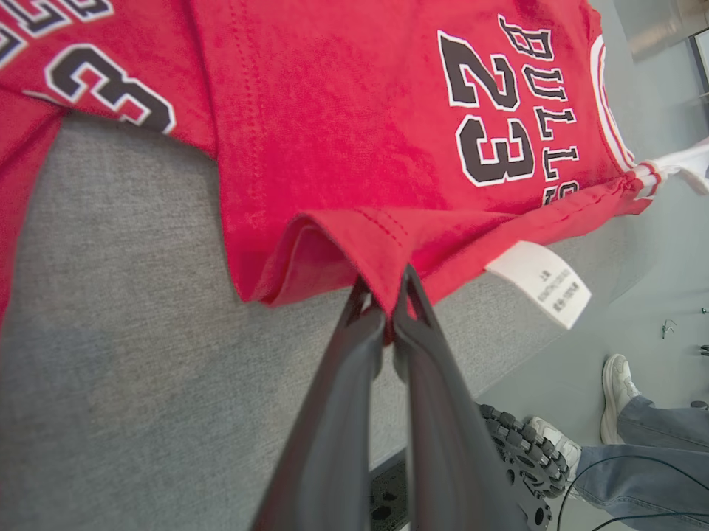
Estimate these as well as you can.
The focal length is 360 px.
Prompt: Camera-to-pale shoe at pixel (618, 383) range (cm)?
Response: 97

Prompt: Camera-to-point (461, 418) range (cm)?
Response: 6

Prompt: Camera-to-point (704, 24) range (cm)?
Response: 261

